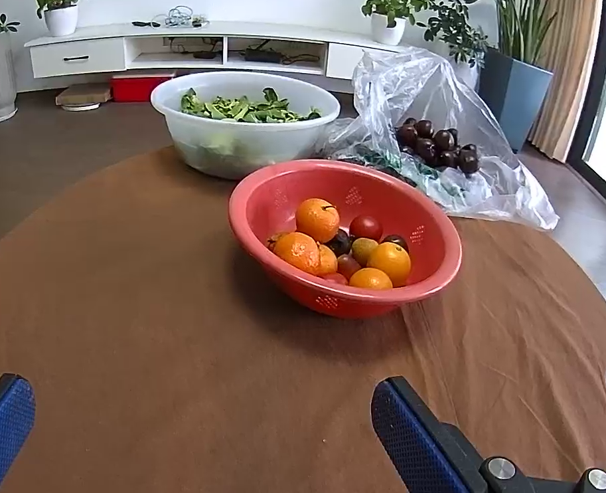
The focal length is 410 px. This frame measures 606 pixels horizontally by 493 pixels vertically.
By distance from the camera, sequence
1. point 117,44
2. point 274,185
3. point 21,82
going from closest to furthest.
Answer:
1. point 274,185
2. point 117,44
3. point 21,82

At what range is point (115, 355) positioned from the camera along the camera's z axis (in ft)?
0.829

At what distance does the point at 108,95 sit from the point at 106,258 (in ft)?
6.377

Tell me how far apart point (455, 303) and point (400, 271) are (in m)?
0.073

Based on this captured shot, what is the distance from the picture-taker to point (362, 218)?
391 millimetres

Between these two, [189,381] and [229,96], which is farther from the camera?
[229,96]

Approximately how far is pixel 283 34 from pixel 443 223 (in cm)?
175.6

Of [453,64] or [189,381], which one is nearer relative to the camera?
[189,381]

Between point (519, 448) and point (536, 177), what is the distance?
2128 millimetres

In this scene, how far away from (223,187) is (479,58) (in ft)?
6.431

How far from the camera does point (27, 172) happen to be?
1335 millimetres

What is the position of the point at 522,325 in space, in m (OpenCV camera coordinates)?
(0.213, 0.070, 0.345)

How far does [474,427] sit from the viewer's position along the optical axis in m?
0.253

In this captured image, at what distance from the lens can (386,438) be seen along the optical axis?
10.4 cm

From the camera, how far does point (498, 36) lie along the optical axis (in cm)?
206.8

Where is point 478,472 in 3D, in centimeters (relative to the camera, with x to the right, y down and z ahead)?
(4.0, 4.6, 7.2)

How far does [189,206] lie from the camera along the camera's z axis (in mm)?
412

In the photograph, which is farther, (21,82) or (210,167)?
(21,82)

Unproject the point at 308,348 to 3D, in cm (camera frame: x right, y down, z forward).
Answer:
(0.6, 7.3, 29.0)

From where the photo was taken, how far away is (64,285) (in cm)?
29.4

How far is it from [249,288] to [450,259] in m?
0.164

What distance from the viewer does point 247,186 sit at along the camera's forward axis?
348 millimetres

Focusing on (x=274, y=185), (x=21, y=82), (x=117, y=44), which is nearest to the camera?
(x=274, y=185)
